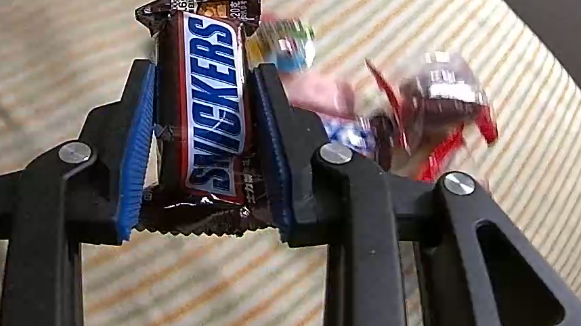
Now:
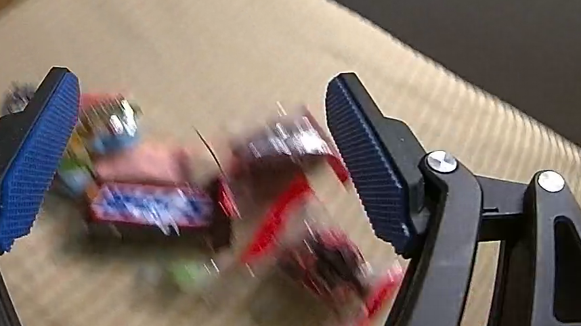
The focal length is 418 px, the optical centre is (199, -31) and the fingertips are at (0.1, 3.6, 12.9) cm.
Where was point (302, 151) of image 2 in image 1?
[463, 99]
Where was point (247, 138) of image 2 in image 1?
[413, 76]
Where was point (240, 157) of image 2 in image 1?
[407, 93]
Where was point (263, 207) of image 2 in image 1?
[423, 148]
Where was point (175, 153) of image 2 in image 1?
[342, 85]
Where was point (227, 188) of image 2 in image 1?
[395, 122]
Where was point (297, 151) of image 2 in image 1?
[459, 98]
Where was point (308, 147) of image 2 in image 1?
[468, 96]
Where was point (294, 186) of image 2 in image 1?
[453, 132]
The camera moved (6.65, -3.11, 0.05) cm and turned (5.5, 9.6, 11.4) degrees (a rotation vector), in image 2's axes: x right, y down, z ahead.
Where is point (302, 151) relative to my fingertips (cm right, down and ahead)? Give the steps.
In image 1: (463, 99)
Lens distortion: too large to triangulate
Depth by eye: about 18.4 cm
Right of the camera: about 5.0 cm
Down from the camera: about 8.8 cm
Offset = (right, down, depth) - fingertips = (5.0, 8.8, 18.4) - (0.1, 3.6, 12.9) = (4.9, 5.2, 5.5) cm
Between the fingers? no
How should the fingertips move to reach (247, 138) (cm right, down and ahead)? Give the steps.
In image 1: (413, 76)
Lens distortion: too large to triangulate
Depth by eye: about 19.5 cm
Right of the camera: about 2.4 cm
Down from the camera: about 8.4 cm
Offset = (right, down, depth) - fingertips = (2.4, 8.4, 19.5) - (0.1, 3.6, 12.9) = (2.3, 4.8, 6.6) cm
Between the fingers? no
